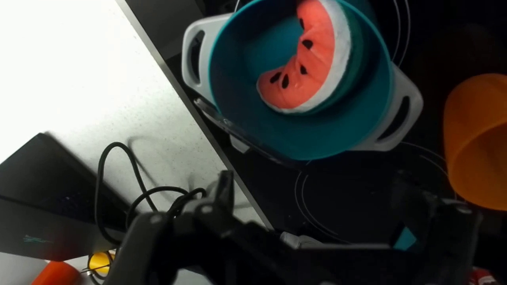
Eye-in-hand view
Point x=275, y=107 lies at roughly 9.3 inches from the camera.
Measured from the camera, the farther of the watermelon slice seen at x=319, y=74 and point x=46, y=177 is point x=46, y=177.
The camera's distance to the opened laptop seen at x=51, y=198 comes out to 19.1 inches.
